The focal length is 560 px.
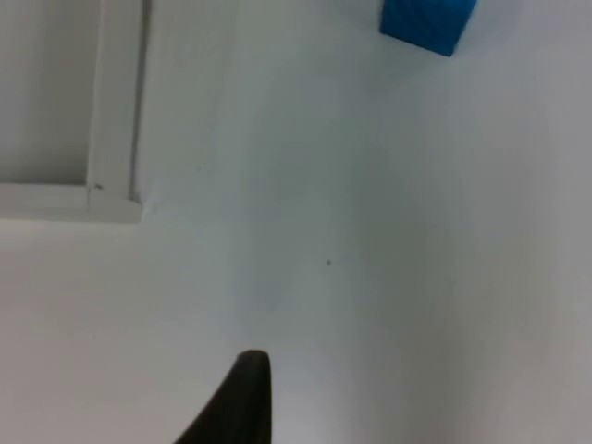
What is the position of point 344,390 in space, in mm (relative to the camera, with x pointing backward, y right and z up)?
(-319, 28, -86)

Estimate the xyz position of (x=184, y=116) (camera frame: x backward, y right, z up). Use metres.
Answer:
(-0.356, -0.069, 0.077)

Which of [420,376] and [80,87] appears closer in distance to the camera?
[420,376]

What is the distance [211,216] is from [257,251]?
3.6 centimetres

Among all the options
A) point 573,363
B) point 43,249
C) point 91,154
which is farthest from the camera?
point 43,249

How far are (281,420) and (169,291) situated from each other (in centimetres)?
9.9

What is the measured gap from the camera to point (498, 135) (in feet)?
1.119

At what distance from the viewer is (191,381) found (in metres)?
0.325

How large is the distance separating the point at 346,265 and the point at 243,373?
0.762 ft

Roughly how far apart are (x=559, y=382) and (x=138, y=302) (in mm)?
243

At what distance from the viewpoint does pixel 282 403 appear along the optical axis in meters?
0.320

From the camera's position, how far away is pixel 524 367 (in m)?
0.316

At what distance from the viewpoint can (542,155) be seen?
0.337m

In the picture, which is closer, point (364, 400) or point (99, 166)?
point (99, 166)

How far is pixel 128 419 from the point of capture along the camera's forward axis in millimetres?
323

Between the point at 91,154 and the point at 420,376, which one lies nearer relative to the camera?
the point at 91,154

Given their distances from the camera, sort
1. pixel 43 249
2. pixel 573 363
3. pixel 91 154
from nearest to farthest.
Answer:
pixel 91 154, pixel 573 363, pixel 43 249

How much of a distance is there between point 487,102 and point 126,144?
22.0 centimetres

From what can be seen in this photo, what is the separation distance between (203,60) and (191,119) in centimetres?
4.0

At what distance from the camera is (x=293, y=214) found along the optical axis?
34.0 centimetres

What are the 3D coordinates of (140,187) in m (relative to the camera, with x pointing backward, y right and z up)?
(-0.349, -0.095, 0.031)

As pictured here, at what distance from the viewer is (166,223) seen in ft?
1.126

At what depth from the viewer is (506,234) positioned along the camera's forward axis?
0.330 meters
